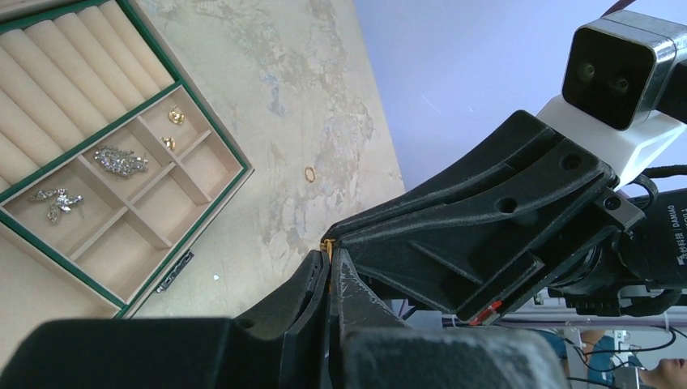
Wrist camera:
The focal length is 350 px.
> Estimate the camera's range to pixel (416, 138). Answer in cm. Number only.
76.6
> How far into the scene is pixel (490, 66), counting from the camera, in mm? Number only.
661
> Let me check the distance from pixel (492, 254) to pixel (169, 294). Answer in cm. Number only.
26.0
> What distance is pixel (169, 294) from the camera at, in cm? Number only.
29.2
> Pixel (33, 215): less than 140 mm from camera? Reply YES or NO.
NO
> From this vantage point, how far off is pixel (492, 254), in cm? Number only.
16.6
